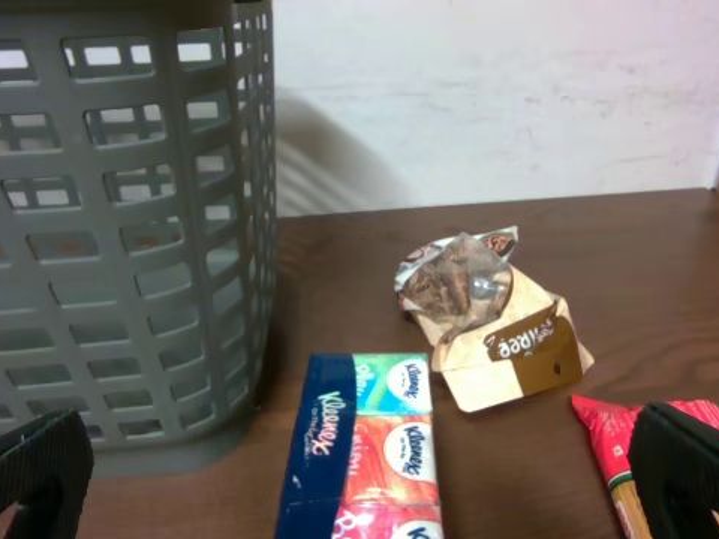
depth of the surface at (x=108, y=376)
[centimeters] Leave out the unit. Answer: 23.9
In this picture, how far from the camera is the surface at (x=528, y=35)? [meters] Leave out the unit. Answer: 0.545
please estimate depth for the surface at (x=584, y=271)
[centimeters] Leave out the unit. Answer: 48.0
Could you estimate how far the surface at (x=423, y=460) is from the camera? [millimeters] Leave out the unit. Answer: 231
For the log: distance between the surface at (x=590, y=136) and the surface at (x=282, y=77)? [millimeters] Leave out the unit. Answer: 392
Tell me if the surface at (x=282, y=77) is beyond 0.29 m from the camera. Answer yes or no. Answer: Yes.
